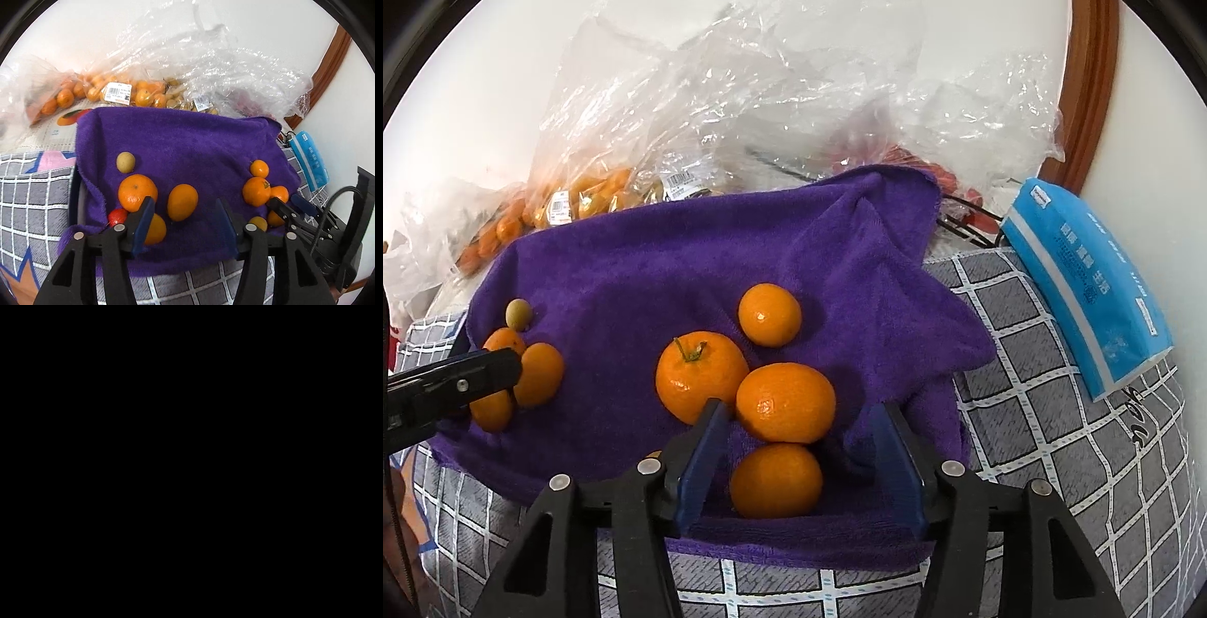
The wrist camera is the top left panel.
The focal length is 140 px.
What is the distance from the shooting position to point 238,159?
0.233 m

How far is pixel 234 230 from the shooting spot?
74mm

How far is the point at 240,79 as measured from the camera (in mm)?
221

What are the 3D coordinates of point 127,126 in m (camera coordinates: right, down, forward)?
(-0.082, -0.052, 0.190)

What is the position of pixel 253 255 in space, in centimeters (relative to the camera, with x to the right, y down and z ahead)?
(3.3, 4.5, 5.3)

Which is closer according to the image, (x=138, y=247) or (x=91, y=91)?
(x=138, y=247)

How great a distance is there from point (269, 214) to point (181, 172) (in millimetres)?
148

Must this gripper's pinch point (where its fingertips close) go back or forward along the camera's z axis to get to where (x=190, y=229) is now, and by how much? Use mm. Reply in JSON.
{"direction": "forward", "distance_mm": 22}

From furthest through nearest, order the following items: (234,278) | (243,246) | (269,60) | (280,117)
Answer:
1. (280,117)
2. (269,60)
3. (234,278)
4. (243,246)

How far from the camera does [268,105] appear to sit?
257 mm

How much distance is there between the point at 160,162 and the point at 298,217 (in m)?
0.190

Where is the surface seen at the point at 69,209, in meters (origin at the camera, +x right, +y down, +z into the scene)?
(-0.109, 0.044, 0.098)

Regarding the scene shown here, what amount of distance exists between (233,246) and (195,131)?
193 mm

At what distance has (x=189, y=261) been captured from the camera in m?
0.107

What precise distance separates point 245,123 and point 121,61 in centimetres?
26.0

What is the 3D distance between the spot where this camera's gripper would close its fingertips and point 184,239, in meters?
0.052

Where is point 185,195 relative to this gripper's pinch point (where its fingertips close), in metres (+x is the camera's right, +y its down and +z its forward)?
(0.001, -0.001, 0.016)

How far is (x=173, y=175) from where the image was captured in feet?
0.607

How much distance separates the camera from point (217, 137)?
246 mm

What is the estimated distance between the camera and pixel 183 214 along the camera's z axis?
14.2 cm

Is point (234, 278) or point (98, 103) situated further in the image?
point (98, 103)

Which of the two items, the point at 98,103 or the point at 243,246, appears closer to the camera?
the point at 243,246

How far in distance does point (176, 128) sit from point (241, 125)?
12.5 cm

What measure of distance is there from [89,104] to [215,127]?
246mm

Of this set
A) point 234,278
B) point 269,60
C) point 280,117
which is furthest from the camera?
point 280,117

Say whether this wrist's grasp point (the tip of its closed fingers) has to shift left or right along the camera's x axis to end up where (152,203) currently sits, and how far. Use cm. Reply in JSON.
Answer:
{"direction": "left", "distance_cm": 2.5}

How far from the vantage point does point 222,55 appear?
20.7cm
